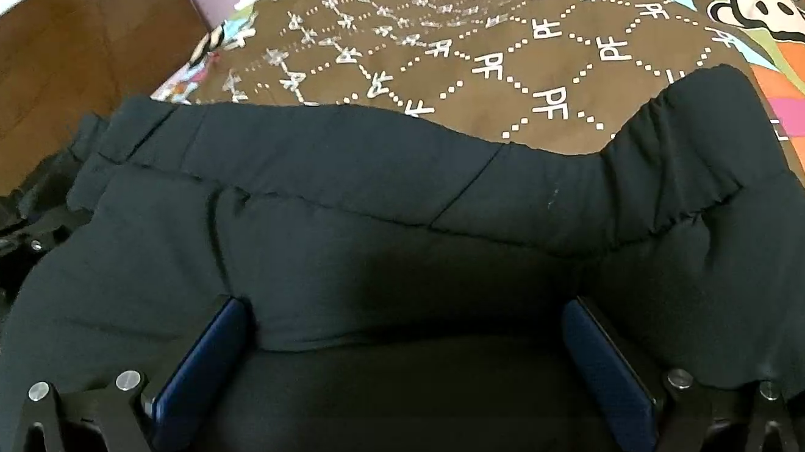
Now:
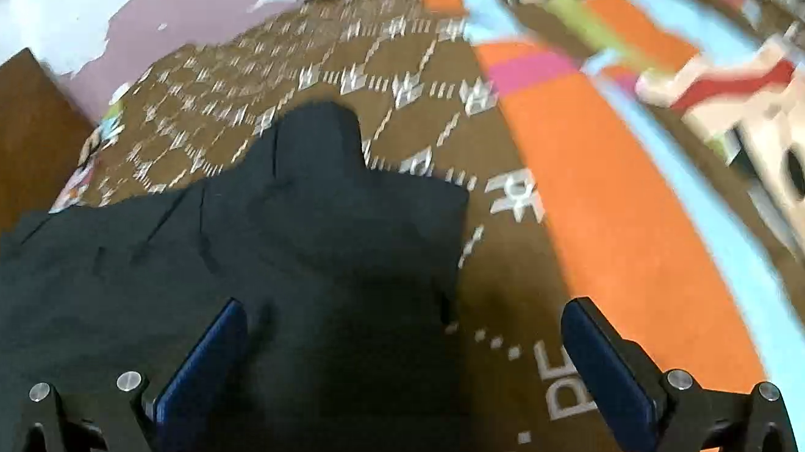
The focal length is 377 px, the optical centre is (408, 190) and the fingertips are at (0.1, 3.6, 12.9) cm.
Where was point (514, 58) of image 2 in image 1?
[796, 94]
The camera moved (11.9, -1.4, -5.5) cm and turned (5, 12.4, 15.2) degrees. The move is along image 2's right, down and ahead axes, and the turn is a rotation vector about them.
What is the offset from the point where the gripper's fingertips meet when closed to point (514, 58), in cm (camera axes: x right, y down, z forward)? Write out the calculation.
In image 1: (796, 94)
Lens distortion: too large to triangulate
Depth by eye ~ 25.7 cm
Right of the camera ~ 7.8 cm
Down from the camera ~ -9.8 cm
From the fingertips = (right, down, depth) - fingertips = (7.8, -9.8, 25.7) - (0.1, 3.6, 12.9) = (7.7, -13.4, 12.8) cm
Between the fingers? no
